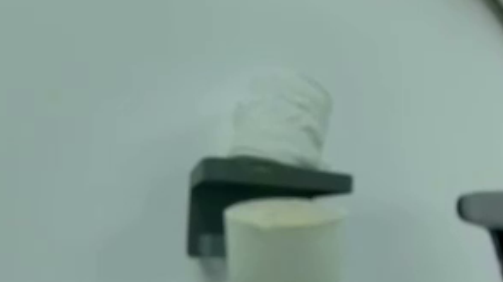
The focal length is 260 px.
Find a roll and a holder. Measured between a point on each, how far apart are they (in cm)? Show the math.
Roll: at (284, 113), depth ≈ 25.2 cm
Holder: at (266, 185), depth ≈ 23.6 cm
Difference in the image plane ≈ 7.3 cm
Depth difference = 25.2 - 23.6 = 1.6 cm
Distance = sqrt(difference in the image plane^2 + depth difference^2) = sqrt(7.3^2 + 1.6^2) = 7.5 cm
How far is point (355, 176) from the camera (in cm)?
40.3
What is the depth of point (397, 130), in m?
0.478
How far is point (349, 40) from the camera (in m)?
0.468
